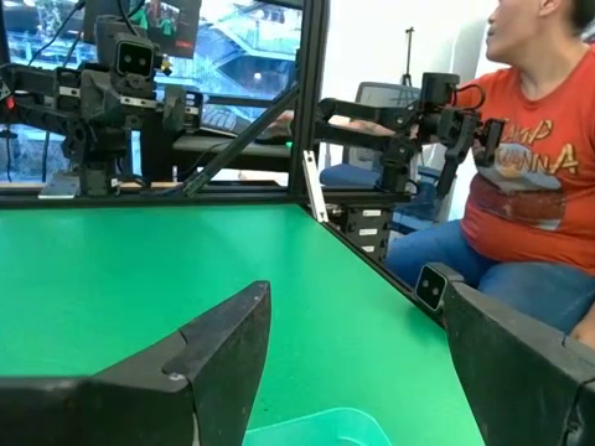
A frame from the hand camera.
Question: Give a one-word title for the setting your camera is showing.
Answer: Workstation

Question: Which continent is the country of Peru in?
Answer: Peru is in South America.

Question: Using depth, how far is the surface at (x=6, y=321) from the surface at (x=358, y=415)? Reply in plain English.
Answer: Around 0.350 m.

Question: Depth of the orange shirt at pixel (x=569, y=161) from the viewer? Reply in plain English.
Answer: The orange shirt at pixel (x=569, y=161) sits about 0.650 m away.

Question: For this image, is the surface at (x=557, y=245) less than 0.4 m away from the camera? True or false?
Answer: False

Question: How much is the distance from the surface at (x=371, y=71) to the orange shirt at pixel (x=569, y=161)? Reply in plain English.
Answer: About 2.925 m apart.

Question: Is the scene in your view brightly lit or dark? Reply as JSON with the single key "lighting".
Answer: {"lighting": "bright"}

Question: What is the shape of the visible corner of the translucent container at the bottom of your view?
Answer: The visible corner of the container is rounded.

